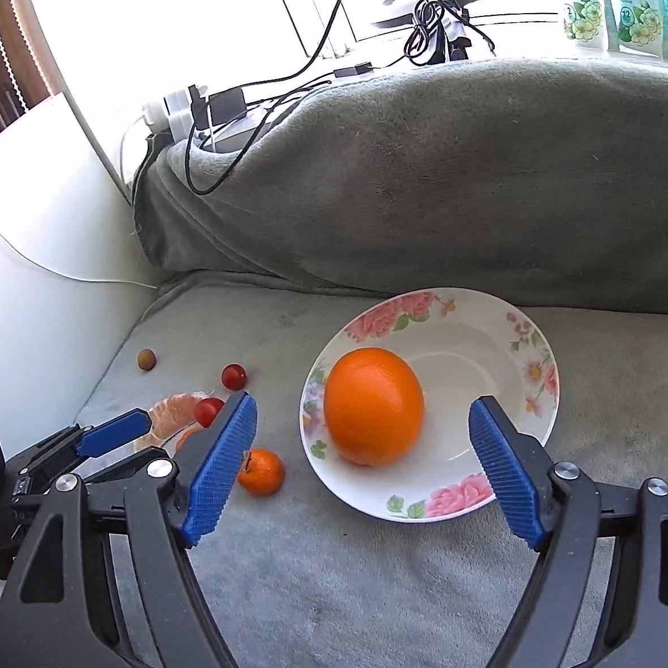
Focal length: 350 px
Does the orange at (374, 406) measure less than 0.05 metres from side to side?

no

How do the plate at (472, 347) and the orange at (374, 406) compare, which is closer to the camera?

Closer: the orange

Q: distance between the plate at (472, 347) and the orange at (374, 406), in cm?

Looks like 10.0 centimetres.

